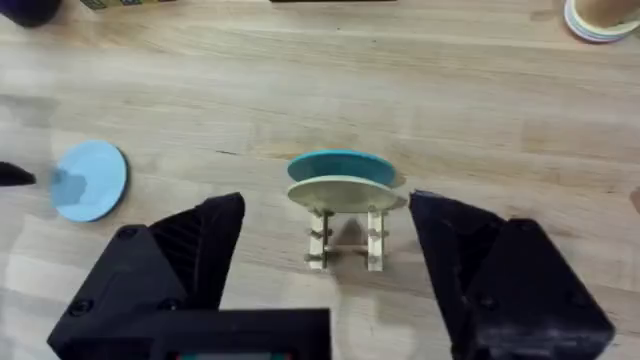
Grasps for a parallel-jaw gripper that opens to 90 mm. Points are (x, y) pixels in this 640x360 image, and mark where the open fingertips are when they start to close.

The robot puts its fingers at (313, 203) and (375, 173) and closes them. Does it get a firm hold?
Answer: No

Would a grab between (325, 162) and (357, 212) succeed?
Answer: Yes

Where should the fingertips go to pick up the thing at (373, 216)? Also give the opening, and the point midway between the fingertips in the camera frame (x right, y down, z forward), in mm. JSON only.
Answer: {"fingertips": [[327, 162], [339, 220]], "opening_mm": 59, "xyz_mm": [9, 16, 355]}

